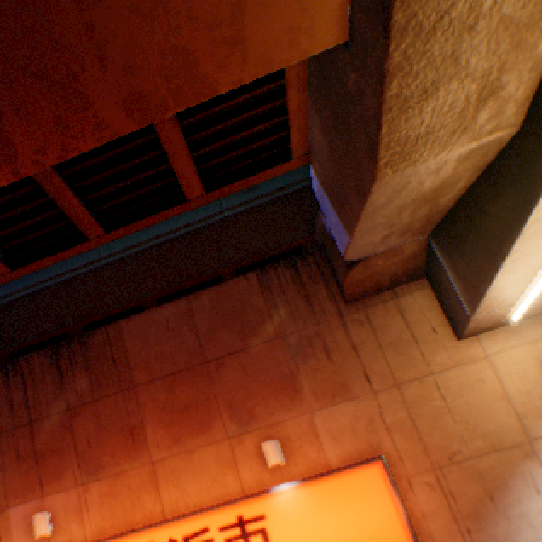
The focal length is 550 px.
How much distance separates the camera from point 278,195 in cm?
1175

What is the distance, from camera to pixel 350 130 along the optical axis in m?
6.31

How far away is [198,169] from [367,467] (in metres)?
5.47

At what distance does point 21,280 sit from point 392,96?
9331mm

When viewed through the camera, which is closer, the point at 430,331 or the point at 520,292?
the point at 520,292

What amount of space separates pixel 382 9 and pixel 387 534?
281 inches

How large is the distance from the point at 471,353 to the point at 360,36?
6278 mm

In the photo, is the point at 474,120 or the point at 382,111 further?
the point at 474,120

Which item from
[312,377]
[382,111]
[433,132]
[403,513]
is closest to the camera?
[382,111]

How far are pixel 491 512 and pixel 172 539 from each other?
5.03 metres

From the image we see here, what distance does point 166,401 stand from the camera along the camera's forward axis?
32.4 ft

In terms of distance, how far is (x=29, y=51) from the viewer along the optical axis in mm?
4400

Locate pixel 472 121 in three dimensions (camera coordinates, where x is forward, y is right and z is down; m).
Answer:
(5.81, 1.82, -1.32)

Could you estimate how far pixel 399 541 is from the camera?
8.25 metres

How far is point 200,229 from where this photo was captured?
1162 centimetres

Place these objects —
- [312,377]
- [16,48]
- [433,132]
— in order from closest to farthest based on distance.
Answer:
[16,48]
[433,132]
[312,377]

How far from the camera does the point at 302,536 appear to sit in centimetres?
838

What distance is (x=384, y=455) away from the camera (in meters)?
9.05

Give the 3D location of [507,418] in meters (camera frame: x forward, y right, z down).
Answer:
(9.17, 3.69, 2.43)

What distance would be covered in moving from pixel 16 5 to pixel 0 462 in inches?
339

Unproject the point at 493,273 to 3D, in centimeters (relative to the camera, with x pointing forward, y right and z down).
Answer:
(768, 278, 12)

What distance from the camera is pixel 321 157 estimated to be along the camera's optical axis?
8226 millimetres

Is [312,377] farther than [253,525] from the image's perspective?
Yes
